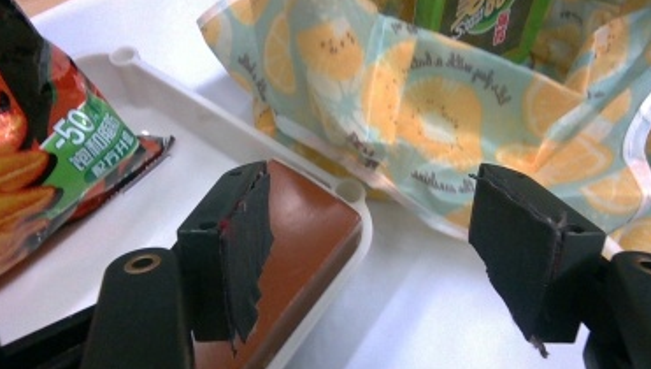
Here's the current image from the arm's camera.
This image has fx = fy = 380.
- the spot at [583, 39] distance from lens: 25.7 cm.
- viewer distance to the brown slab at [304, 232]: 14.9 cm.
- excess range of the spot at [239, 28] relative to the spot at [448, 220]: 3.2 cm.
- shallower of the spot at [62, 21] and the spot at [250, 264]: The spot at [250, 264].
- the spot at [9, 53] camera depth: 15.0 cm.
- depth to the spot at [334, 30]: 13.4 cm.
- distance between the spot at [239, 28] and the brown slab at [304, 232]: 11.3 cm.
